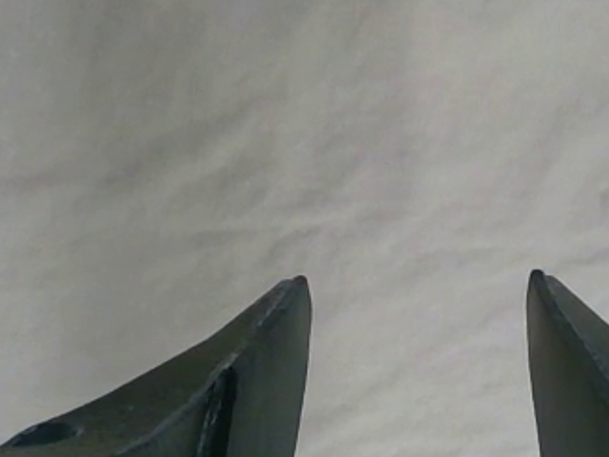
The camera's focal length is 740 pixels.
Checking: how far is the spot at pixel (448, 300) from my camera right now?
~29.7 cm
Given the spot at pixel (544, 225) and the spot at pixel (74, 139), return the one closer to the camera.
the spot at pixel (74, 139)
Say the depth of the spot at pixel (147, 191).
~24.8 cm
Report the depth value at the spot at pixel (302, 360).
~14.0 cm
